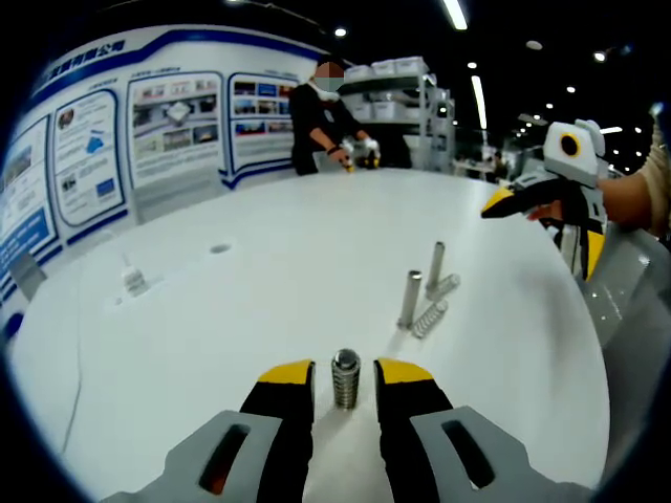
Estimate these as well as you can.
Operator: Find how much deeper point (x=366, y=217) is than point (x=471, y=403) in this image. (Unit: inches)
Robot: 14.4 inches farther.
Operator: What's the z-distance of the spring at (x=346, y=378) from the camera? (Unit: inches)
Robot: It's roughly 4.1 inches from the lens.
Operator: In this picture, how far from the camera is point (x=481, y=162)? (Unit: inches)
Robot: Its depth is about 155.9 inches.
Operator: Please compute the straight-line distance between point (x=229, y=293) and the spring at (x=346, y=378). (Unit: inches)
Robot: Looks like 7.8 inches.
